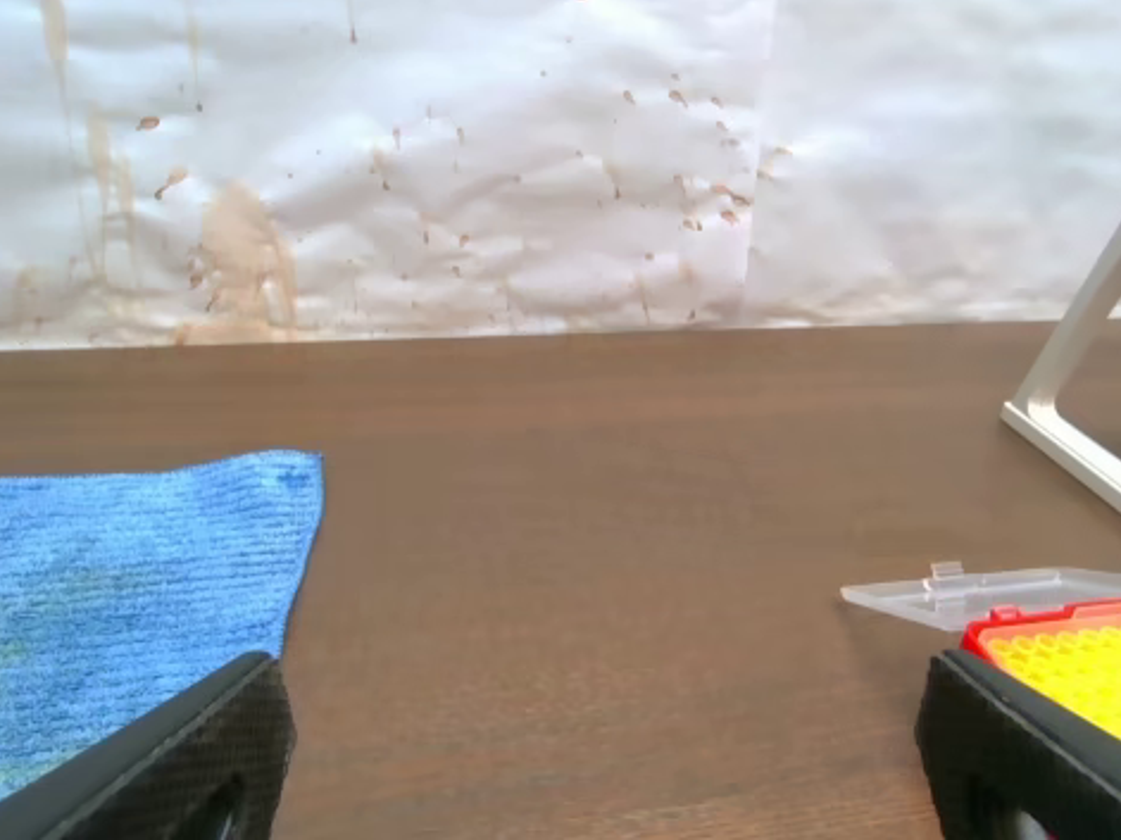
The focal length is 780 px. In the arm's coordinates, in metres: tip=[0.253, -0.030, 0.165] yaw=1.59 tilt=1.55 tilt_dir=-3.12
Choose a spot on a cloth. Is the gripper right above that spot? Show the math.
Cloth: at (58, 612)
Going straight down, the gripper lands: below the image
Offset right in the image ≈ -0.230 m
Offset up in the image ≈ 0.167 m
Image right, in the arm's axes = (cos(yaw), sin(yaw)) = (cos(1.59), sin(1.59)) = (-0.019, 1.000)
Image up, in the arm's axes = (-sin(yaw), cos(yaw)) = (-1.000, -0.019)
Move = offset right × image right + offset up × image up = -0.230 × (-0.019, 1.000) + 0.167 × (-1.000, -0.019) = (-0.163, -0.233) m
Goal = tip + move = (0.253, -0.030) + (-0.163, -0.233) = (0.090, -0.263) m
Distance to move = √((-0.163)² + (-0.233)²) = 0.284 m
Lined up (within 0.02 m)? 0.284 ≥ 0.02, so no
